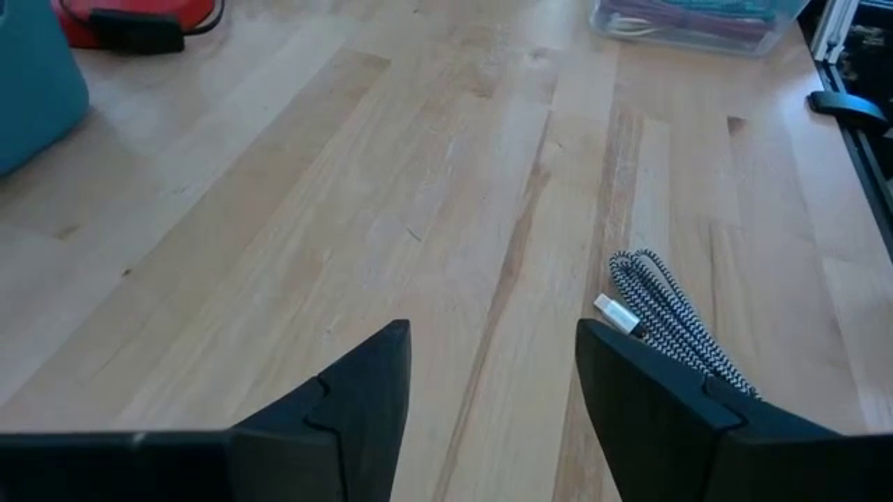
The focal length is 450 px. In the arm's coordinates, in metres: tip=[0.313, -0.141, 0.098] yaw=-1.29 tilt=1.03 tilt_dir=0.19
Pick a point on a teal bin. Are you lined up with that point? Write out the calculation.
Teal bin: at (45, 102)
Where the gripper would land if it went straight down: (437, 465)
Gap right in the image ≈ -0.251 m
Gap up in the image ≈ 0.195 m
Image right, in the arm's axes = (cos(yaw), sin(yaw)) = (cos(-1.29), sin(-1.29)) = (0.277, -0.961)
Image up, in the arm's axes = (-sin(yaw), cos(yaw)) = (0.961, 0.277)
Move = gap right * image right + gap up * image up = -0.251 * (0.277, -0.961) + 0.195 * (0.961, 0.277) = (0.118, 0.295) m
New position = tip + move = (0.313, -0.141) + (0.118, 0.295) = (0.431, 0.154) m
Length of the move = sqrt(0.118^2 + 0.295^2) = 0.318 m
Lined up (within 0.02 m)? 0.318 >= 0.02, so no
